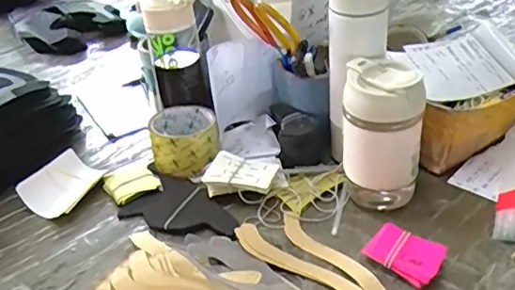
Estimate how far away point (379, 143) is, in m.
0.552
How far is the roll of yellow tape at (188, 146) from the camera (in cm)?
70.0
